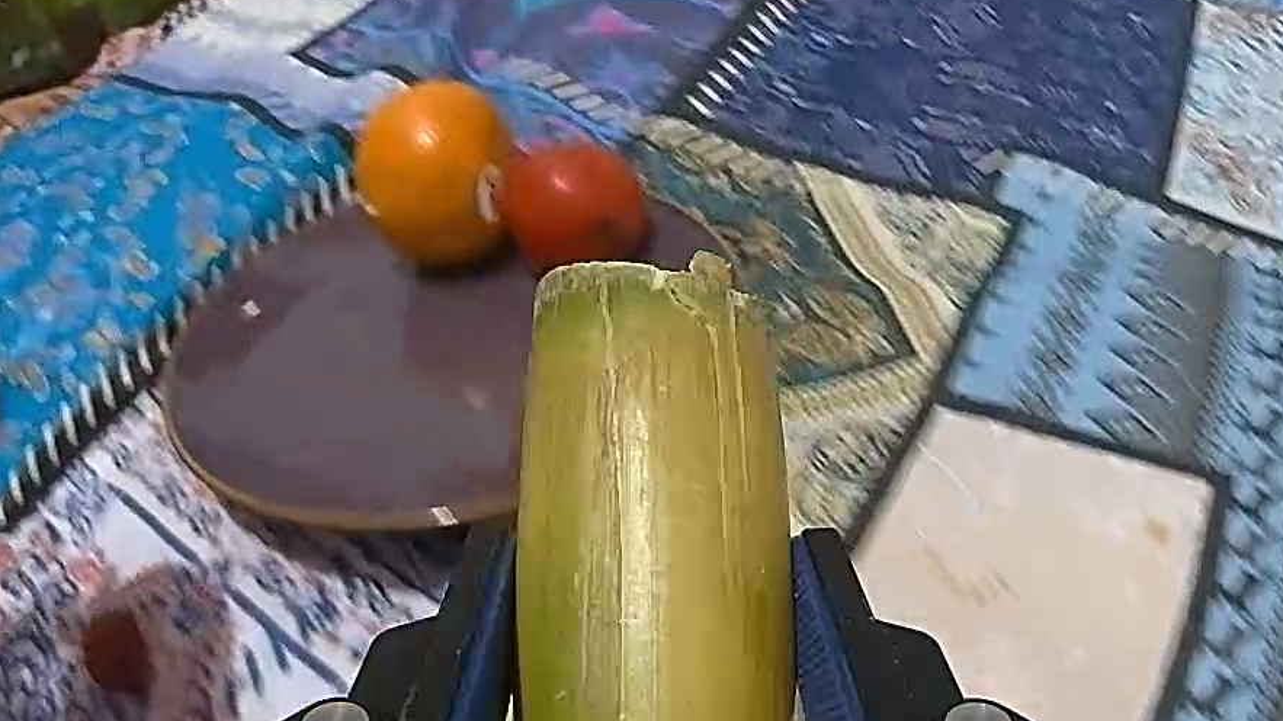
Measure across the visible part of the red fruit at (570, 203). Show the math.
Physical size: about 4.9 cm
Endpoints: (503, 215), (642, 191)
Size in the image = sqrt((642 - 503)^2 + (215 - 191)^2) = 141 px
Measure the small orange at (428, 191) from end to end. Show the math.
Physical size: about 6.8 cm
Endpoints: (422, 265), (438, 81)
Size in the image = sqrt((438 - 422)^2 + (265 - 81)^2) = 185 px
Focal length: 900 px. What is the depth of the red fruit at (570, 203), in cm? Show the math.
Depth = focal length * physical size / size in the image = 900 * 4.9 / 141 = 31.3 cm
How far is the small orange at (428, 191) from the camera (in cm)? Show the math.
Depth = focal length * physical size / size in the image = 900 * 6.8 / 185 = 33.1 cm
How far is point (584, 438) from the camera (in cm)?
11.0
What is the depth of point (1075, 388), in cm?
25.6
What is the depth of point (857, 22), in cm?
41.6
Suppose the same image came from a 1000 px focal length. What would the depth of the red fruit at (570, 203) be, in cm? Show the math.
Depth = focal length * physical size / size in the image = 1000 * 4.9 / 141 = 34.8 cm
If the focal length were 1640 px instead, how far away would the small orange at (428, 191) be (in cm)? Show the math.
Depth = focal length * physical size / size in the image = 1640 * 6.8 / 185 = 60.3 cm
